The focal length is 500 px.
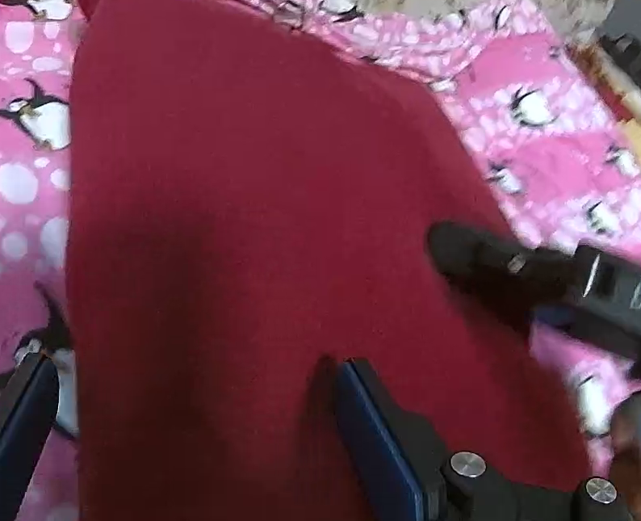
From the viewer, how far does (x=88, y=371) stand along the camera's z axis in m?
0.11

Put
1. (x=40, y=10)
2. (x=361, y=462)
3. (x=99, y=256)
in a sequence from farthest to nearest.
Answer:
(x=40, y=10)
(x=99, y=256)
(x=361, y=462)

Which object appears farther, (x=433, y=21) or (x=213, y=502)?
(x=433, y=21)

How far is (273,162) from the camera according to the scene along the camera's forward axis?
168 mm

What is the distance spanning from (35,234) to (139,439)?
96mm

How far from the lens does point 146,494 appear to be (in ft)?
0.33

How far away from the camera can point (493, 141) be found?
45.5 cm

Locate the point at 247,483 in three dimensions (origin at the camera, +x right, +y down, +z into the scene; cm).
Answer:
(-1.5, 5.2, 10.7)

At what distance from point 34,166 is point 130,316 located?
0.344 ft

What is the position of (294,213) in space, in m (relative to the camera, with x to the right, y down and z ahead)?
(-0.008, -0.015, 0.159)

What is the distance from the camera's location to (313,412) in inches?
4.80

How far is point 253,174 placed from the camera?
16.1 centimetres

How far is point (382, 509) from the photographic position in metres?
0.09

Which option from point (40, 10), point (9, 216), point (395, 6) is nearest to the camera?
point (9, 216)

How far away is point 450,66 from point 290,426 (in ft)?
1.44

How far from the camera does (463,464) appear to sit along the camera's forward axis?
82 mm

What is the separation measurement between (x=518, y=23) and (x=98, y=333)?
22.03 inches

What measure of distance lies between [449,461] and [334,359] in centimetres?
5.7

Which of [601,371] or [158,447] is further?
[601,371]

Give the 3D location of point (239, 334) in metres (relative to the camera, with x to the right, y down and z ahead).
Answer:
(-0.021, 0.019, 0.126)

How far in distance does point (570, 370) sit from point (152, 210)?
26.5 centimetres

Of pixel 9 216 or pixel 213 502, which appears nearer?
pixel 213 502

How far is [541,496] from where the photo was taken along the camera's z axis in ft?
0.26
